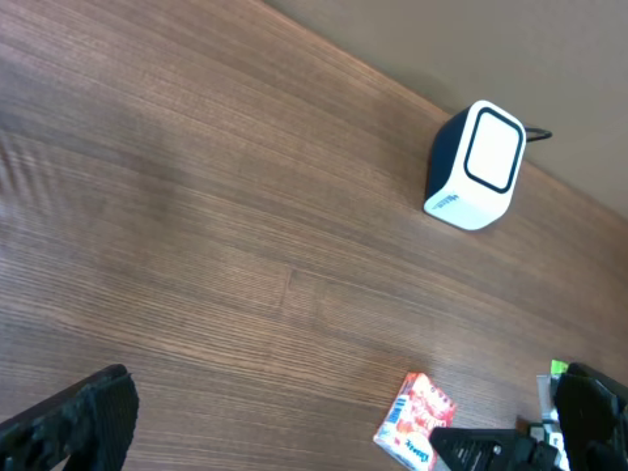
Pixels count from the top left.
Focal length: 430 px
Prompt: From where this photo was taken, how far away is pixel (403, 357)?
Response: 0.420 metres.

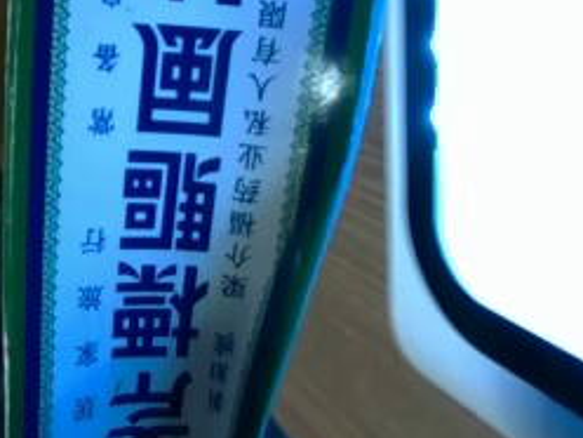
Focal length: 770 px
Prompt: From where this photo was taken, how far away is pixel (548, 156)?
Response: 0.182 metres.

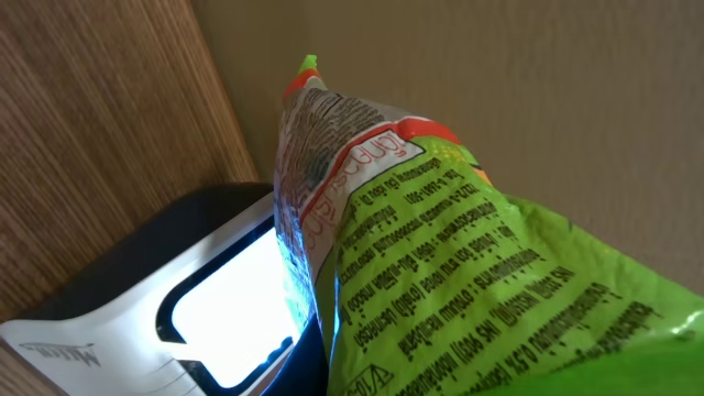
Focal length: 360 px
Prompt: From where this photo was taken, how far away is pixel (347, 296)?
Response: 0.068 metres.

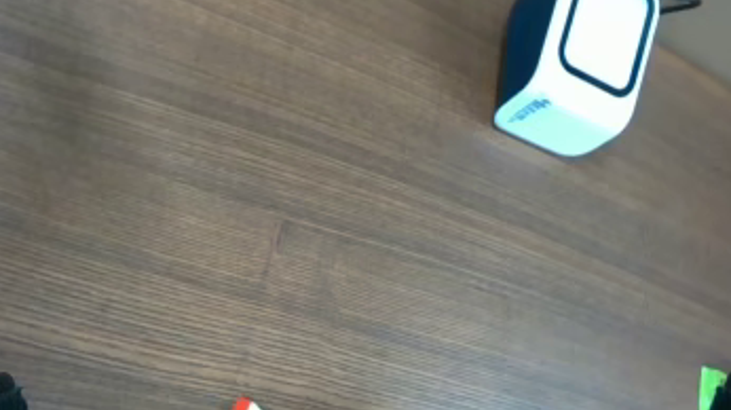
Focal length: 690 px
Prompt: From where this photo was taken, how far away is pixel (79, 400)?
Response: 0.325 metres.

